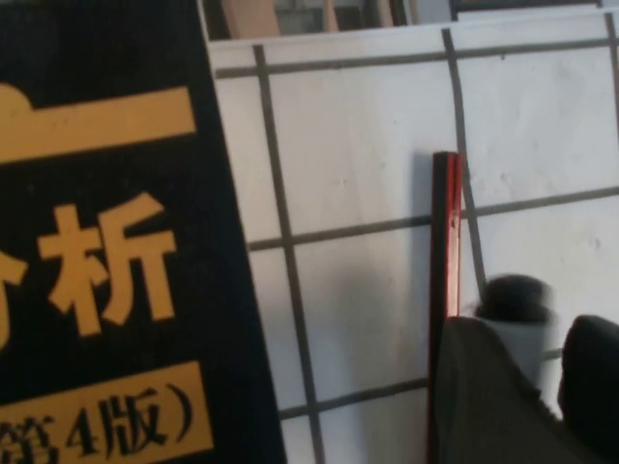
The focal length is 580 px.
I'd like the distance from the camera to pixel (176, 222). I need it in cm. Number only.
8.5
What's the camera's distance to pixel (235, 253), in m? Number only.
0.087
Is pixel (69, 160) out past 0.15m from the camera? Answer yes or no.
no
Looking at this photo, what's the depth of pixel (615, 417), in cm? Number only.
9.2
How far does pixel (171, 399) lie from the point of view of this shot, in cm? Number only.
8.6
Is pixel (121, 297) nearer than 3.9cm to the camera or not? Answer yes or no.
no
